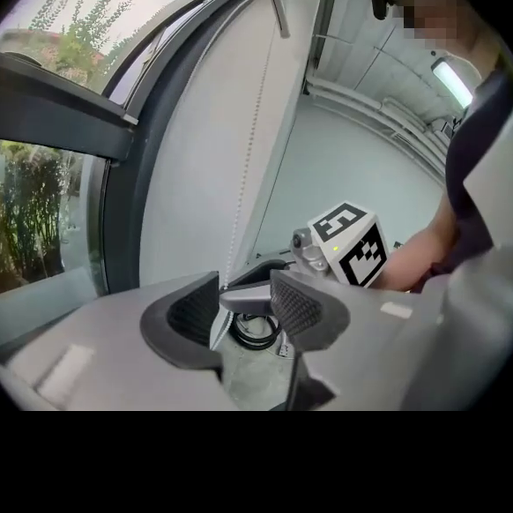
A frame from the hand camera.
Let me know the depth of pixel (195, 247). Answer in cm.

22.5 cm

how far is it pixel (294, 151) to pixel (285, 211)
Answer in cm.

81.9 cm

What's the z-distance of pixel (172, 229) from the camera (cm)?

23.1 cm

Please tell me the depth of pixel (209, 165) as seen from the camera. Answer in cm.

21.5 cm

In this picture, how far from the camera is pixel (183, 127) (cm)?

21.9 cm

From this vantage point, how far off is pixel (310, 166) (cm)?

169.9 cm

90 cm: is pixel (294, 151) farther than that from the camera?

Yes

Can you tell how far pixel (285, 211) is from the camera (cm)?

172.7 cm

